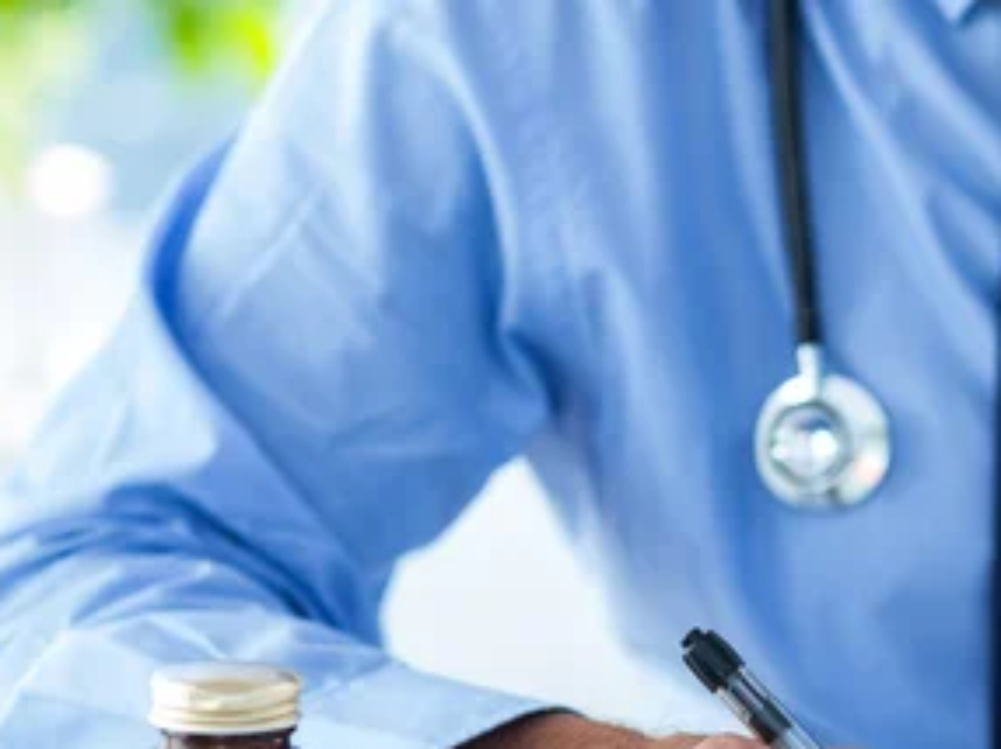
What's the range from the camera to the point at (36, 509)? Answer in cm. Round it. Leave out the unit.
132
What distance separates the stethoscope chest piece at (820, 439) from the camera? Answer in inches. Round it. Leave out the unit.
54
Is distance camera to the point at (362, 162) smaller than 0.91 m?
nope
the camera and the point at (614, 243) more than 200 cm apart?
nope
